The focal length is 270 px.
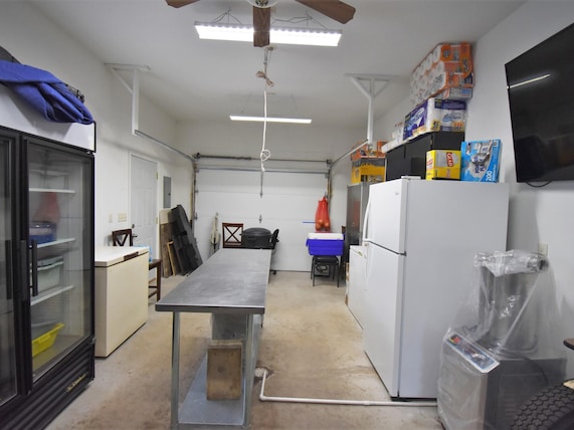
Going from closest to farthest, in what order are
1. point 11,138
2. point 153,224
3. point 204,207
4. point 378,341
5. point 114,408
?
point 11,138
point 114,408
point 378,341
point 153,224
point 204,207

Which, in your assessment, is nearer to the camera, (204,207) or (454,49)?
(454,49)

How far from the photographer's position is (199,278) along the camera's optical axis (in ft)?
6.57

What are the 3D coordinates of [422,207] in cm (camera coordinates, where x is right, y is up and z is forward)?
(98, 5, 200)

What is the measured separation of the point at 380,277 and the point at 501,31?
224cm

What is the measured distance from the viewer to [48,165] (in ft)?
6.40

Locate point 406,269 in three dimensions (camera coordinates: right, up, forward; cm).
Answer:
(87, -40, 202)

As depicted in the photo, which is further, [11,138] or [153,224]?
[153,224]

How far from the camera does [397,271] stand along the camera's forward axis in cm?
202

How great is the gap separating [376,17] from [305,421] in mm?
3121

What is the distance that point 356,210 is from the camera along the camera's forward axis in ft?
15.5

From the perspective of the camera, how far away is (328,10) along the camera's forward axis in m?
1.79

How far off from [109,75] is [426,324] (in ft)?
13.8

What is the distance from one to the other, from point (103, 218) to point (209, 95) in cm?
231

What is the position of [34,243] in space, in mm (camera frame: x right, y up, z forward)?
(-1468, -167, 1547)

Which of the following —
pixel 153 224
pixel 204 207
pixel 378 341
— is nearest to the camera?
pixel 378 341

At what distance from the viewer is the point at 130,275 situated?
8.96 feet

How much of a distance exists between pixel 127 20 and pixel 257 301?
8.71 ft

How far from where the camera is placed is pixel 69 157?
189 cm

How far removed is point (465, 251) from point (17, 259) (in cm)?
284

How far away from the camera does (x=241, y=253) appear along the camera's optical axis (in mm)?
2978

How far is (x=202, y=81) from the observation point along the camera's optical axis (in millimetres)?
3603
